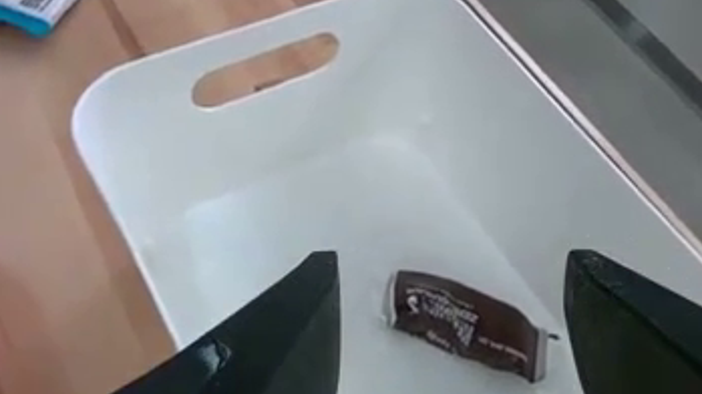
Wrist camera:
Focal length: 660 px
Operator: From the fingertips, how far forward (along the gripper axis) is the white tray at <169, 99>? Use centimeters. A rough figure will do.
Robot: around 11 centimeters
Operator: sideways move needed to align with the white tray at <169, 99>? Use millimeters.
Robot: left: 90 millimeters
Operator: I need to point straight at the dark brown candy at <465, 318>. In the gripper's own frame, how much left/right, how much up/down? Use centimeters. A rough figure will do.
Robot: right: 1 centimeter, down: 7 centimeters
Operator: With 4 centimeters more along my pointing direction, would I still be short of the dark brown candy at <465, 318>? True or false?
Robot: true
